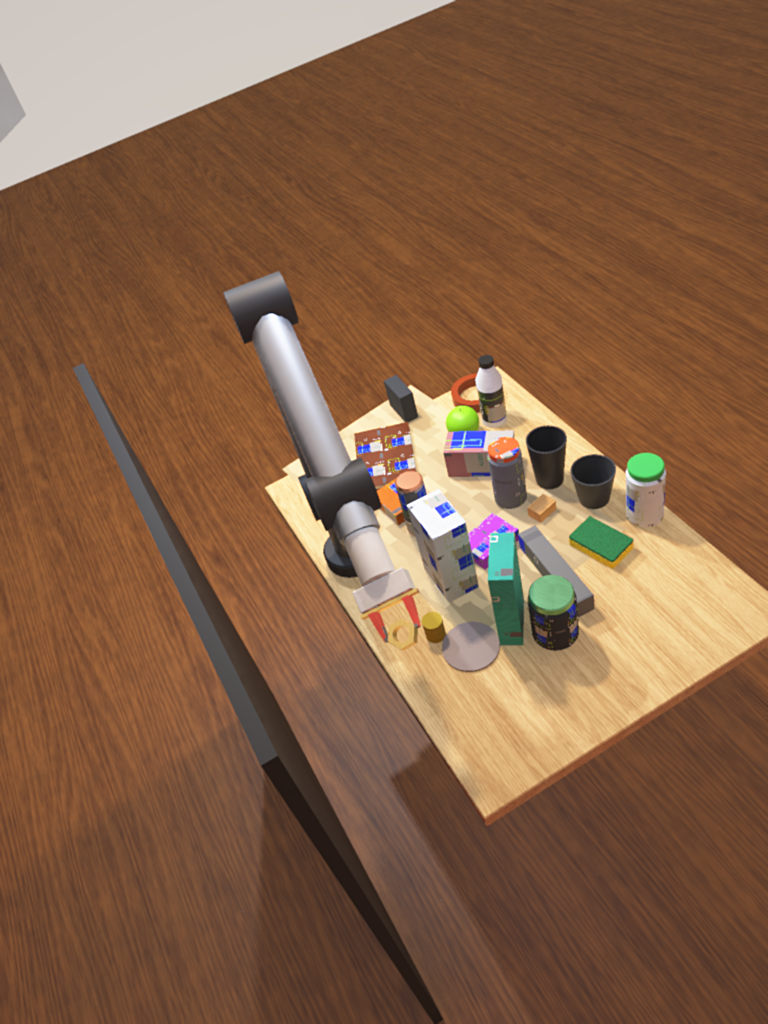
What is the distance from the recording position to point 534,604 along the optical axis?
4.410ft

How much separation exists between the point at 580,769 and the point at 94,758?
49.54 inches

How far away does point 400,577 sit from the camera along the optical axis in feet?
4.046

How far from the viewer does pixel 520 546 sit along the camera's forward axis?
156.5 cm

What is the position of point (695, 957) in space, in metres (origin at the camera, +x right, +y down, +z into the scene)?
(0.609, 0.871, 1.668)

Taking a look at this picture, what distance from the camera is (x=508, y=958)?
1735 mm

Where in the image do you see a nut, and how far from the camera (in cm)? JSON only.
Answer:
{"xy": [394, 630], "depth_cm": 123.1}

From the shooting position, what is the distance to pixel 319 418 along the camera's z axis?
4.219ft

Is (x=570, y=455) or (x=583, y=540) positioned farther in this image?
(x=570, y=455)

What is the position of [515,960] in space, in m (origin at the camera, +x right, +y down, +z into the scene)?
(0.267, 0.909, 1.730)

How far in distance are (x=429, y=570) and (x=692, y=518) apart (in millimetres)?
1158

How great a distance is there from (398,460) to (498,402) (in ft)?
0.783

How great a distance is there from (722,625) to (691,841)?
0.684 m

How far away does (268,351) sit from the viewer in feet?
4.262

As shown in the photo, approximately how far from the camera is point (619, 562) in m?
1.502

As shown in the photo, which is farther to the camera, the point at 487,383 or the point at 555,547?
the point at 487,383

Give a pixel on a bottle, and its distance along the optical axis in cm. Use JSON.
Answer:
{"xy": [490, 393], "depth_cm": 174.0}

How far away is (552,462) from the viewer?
1.592 metres

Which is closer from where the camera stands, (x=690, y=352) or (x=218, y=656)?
(x=218, y=656)
